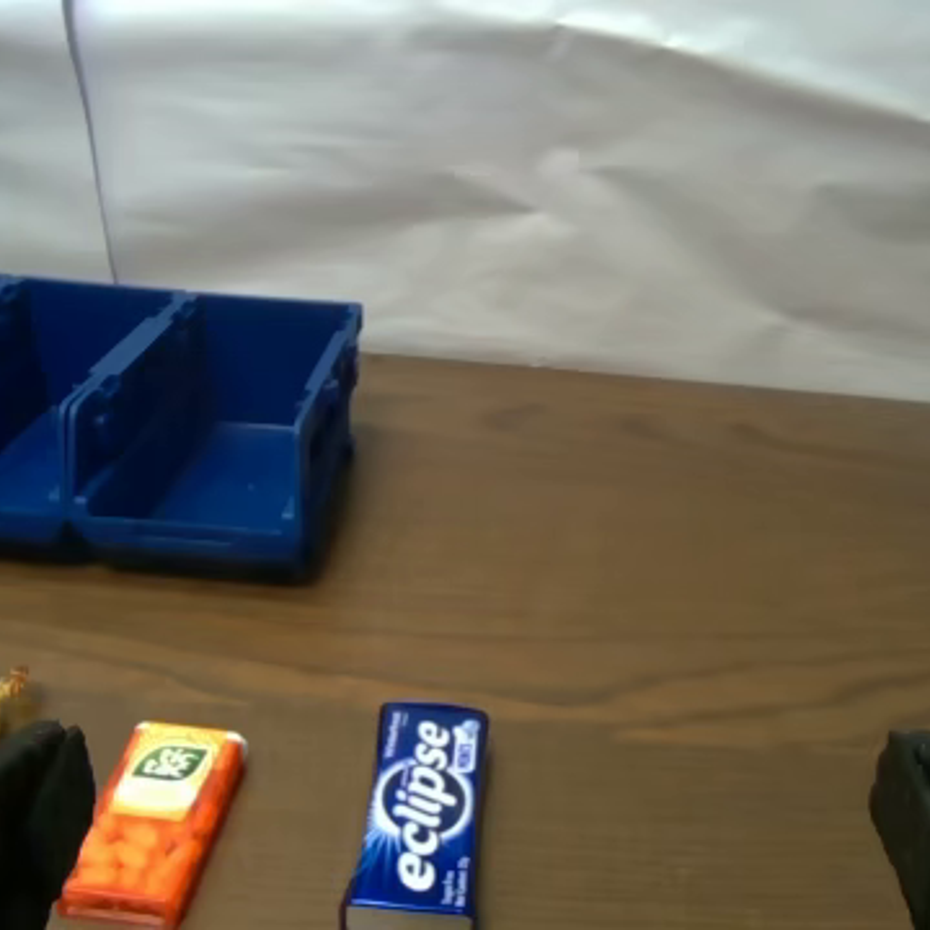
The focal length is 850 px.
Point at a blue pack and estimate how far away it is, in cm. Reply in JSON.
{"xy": [412, 879], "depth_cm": 24.3}
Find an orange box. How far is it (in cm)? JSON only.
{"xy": [161, 812], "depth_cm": 25.8}
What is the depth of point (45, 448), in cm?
46.0
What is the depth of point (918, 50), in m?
0.495
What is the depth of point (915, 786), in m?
0.091
